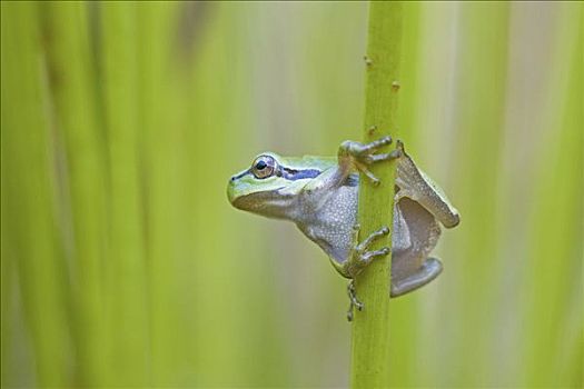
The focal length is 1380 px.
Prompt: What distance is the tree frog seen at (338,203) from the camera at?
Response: Somewhere near 10.1 in.

